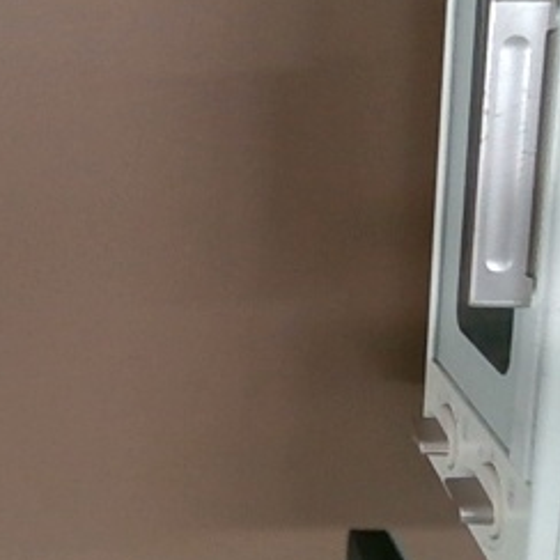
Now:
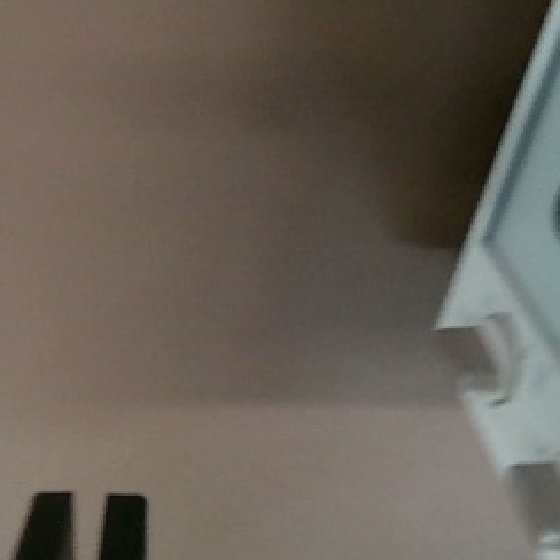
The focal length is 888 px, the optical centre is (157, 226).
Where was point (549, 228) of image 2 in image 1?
[455, 331]
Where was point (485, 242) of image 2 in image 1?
[434, 360]
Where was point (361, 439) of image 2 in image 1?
out of view
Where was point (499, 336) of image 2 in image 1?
[447, 415]
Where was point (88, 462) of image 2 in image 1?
out of view
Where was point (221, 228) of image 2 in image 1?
[253, 376]
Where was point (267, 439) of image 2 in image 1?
out of view
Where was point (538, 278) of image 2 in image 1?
[457, 366]
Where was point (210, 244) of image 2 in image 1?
[247, 389]
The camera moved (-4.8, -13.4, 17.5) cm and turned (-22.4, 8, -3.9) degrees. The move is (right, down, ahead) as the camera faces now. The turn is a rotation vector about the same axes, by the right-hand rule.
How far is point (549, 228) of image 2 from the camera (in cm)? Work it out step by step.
Match in image 1: (455, 331)
Lens distortion: small
With the camera's turn undone = (455, 331) rotated by (22.4, -8, 3.9) degrees = (331, -5)
Disparity in y = -5 - 228 = -233 px
Pixels from centre = -5 - 226 = -231 px
Depth = (focal length * move down - pixels from centre * move ahead) / disparity = (888 * (-13.4) - (-231) * 17.5) / (-233) = (-11899.2 - (-4042.5)) / (-233) = -7856.7 / (-233) = 33.7 cm
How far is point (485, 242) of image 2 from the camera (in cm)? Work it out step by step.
Match in image 1: (434, 360)
Lens distortion: small
With the camera's turn undone = (434, 360) rotated by (22.4, -8, 3.9) degrees = (307, 23)
Disparity in y = 23 - 242 = -219 px
Pixels from centre = 23 - 226 = -203 px
Depth = (focal length * move down - pixels from centre * move ahead) / disparity = (888 * (-13.4) - (-203) * 17.5) / (-219) = (-11899.2 - (-3552.5)) / (-219) = -8346.7 / (-219) = 38.1 cm
